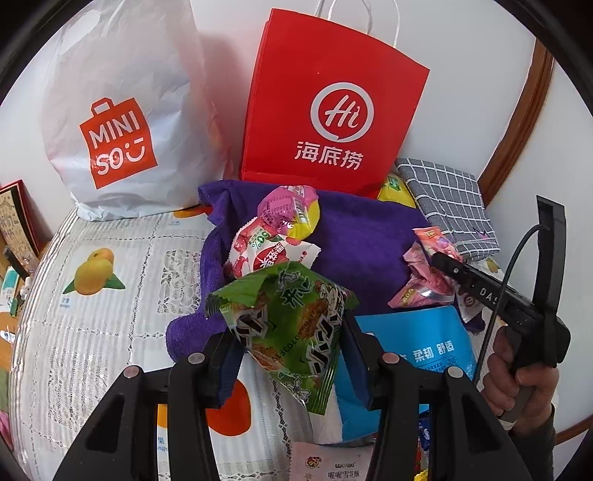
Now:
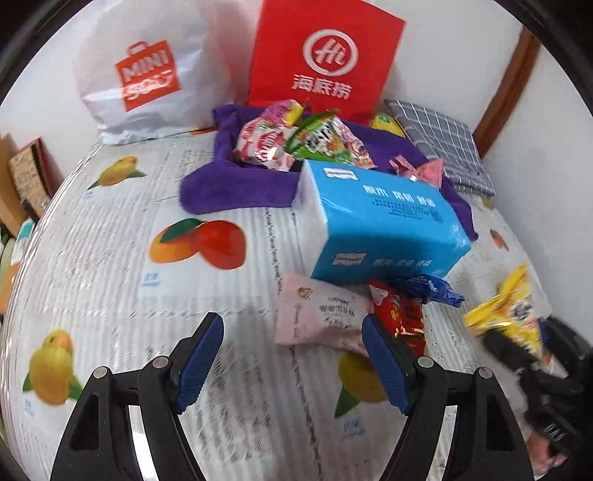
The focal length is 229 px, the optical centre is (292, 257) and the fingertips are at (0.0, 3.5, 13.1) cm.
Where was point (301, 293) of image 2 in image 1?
[310, 462]
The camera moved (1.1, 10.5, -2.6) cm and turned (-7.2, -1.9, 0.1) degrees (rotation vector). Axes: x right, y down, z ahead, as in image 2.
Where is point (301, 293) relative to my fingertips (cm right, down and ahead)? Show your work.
Match in image 1: (310, 462)
Lens distortion: too large to triangulate
Depth by eye: about 15.5 cm
Right of the camera = (x - centre x) * depth / focal length = (301 - 292) * 15.5 / 229 = 0.6 cm
Down from the camera = (y - centre y) * depth / focal length = (293 - 257) * 15.5 / 229 = 2.4 cm
Offset = (right, down, depth) - fingertips = (0.6, 2.4, 15.5) - (0.0, 3.5, 13.1) = (0.6, -1.1, 2.4) cm
Is that point where the fingertips would close? no
